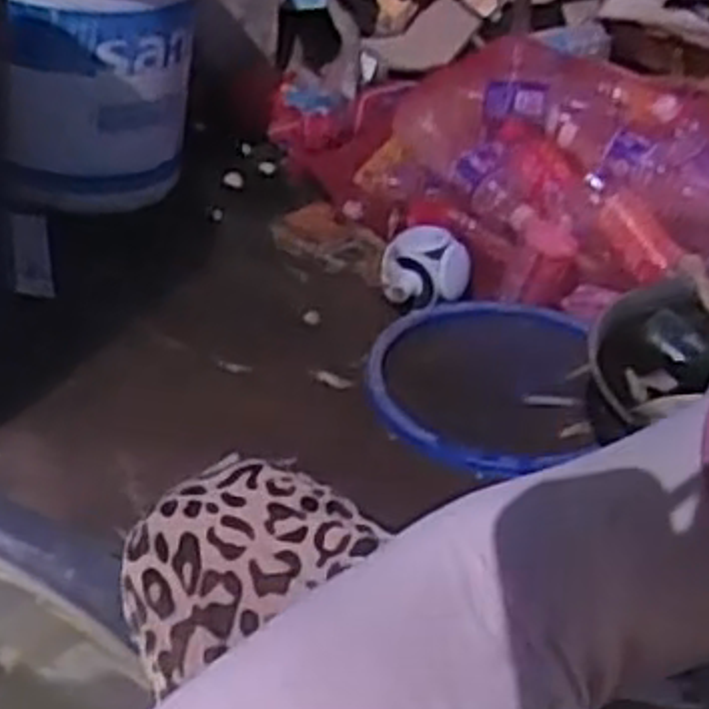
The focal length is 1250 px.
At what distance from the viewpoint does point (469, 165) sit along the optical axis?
1498mm

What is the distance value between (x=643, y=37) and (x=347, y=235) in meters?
0.644

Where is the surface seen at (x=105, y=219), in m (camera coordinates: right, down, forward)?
(-0.308, -0.167, 1.564)

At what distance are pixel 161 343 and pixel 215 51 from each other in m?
0.643

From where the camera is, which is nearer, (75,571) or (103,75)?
(75,571)

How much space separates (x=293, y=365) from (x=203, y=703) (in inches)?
38.85

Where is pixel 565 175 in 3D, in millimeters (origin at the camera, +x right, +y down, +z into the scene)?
(243, -206, 1438)

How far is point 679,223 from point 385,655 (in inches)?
44.07

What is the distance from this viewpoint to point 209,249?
155.5 centimetres

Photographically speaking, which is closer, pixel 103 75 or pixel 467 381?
pixel 467 381

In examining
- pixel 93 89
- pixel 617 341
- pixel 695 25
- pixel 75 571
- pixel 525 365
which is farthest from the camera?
pixel 695 25

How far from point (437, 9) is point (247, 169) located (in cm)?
38.9

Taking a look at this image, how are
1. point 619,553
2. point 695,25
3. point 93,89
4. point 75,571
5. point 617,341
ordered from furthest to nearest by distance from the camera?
point 695,25, point 93,89, point 617,341, point 75,571, point 619,553

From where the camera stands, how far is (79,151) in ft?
5.014

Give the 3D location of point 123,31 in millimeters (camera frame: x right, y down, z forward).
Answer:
(-264, -369, 1454)

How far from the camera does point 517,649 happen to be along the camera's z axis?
1.281 ft

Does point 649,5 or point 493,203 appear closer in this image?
point 493,203

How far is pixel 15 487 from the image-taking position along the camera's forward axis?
111.0 centimetres

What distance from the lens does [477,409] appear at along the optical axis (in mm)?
1285

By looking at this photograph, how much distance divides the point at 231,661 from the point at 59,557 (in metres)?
0.377

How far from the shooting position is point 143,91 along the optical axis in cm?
152.4

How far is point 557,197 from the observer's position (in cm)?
143.1

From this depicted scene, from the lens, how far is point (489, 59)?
1607 mm
